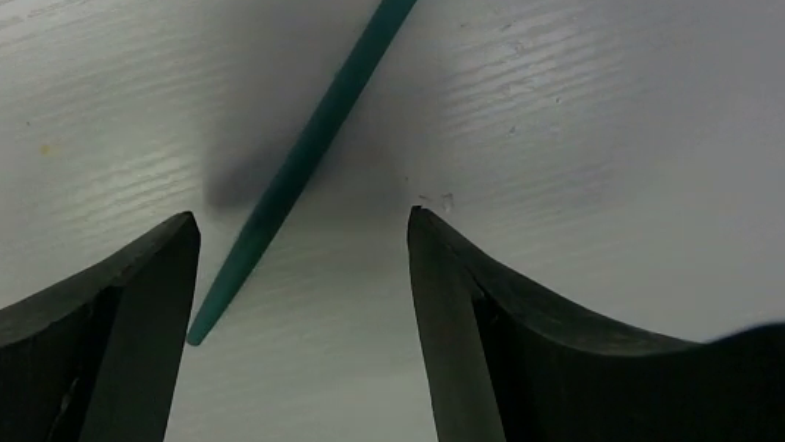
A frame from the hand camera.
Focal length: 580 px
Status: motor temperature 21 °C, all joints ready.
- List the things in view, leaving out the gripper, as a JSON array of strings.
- ["teal tapered stick", "white grained surface"]
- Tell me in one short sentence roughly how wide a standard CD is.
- A standard CD is about 12 cm across.
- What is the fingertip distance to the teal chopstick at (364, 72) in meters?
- 0.042 m
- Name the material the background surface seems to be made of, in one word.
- Wood
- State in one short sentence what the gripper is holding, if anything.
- The gripper isn't holding anything.
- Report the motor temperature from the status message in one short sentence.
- The motor temperature is 21 °C.
